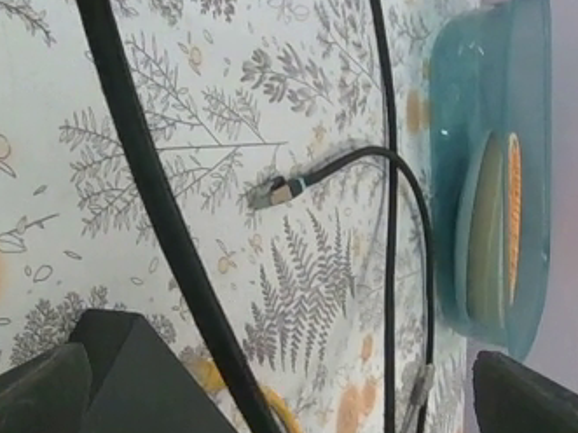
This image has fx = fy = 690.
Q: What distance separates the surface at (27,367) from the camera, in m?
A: 0.124 m
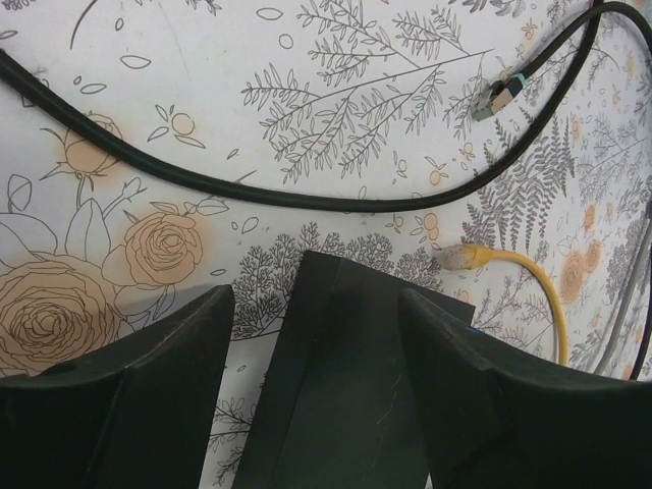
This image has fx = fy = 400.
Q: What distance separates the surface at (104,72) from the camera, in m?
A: 0.123 m
